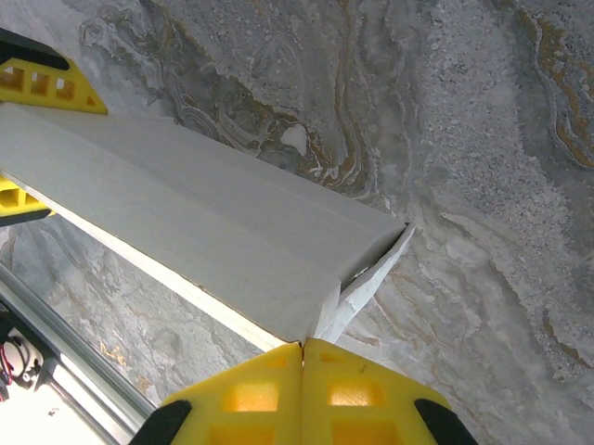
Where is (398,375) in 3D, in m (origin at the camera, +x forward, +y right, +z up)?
(0.072, 0.020, -0.031)

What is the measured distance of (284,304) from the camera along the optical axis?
103mm

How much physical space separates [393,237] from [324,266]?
0.054 meters

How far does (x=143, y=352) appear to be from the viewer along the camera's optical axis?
0.345 meters

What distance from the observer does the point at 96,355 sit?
0.376m

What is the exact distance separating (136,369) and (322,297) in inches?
12.55

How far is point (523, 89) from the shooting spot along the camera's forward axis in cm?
19.8

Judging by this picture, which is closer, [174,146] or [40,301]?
[174,146]

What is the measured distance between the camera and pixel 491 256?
21.8cm

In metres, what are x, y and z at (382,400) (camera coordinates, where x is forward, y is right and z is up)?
(0.066, 0.015, -0.032)

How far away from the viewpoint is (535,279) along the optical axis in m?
0.211

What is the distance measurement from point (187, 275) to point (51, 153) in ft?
0.298

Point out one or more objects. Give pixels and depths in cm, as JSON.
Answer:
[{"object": "box", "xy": [205, 233], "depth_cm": 12.4}]

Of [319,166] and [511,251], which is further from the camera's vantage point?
[319,166]

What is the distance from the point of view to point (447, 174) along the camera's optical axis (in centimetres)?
22.0

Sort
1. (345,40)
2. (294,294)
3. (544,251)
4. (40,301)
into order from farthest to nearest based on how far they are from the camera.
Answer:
(40,301), (345,40), (544,251), (294,294)

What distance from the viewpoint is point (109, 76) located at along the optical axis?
309 mm

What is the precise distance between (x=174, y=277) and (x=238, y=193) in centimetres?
5.4
